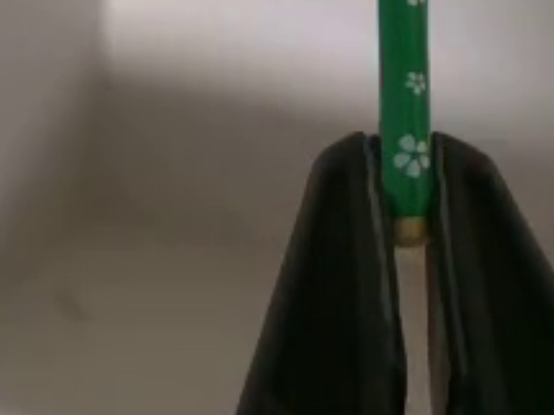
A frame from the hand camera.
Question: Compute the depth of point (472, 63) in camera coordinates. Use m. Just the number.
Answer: 0.305

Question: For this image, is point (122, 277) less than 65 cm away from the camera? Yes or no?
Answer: yes

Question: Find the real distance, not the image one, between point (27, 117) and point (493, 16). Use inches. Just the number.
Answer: 6.6

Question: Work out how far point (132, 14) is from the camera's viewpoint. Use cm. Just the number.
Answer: 33.0

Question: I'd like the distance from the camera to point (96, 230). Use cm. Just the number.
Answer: 33.3

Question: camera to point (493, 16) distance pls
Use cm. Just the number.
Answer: 29.7

